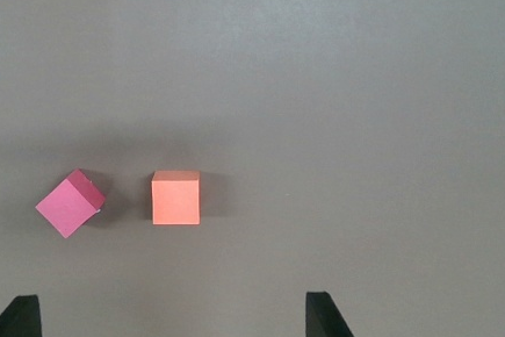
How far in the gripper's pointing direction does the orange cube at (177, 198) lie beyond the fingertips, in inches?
16.5 in
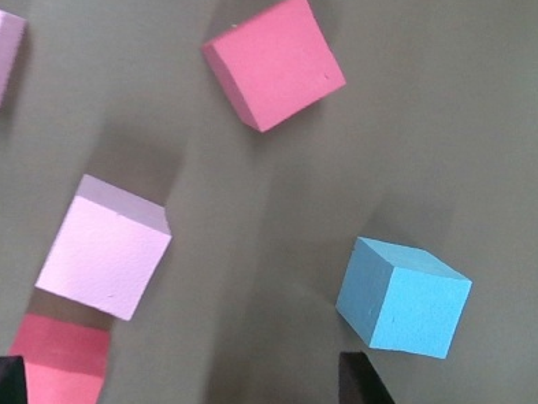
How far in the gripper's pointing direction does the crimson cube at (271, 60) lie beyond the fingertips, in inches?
5.9 in
